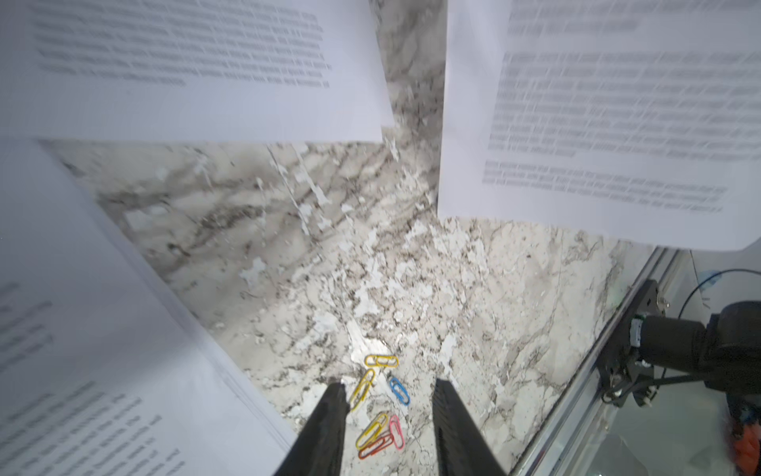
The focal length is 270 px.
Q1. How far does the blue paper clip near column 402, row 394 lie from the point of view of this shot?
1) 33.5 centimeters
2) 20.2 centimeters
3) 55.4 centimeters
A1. 2

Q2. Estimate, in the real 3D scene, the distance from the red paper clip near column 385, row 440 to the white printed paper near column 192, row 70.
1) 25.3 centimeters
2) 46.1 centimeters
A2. 1

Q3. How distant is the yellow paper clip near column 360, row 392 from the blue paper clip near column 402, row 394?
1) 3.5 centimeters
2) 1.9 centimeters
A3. 1

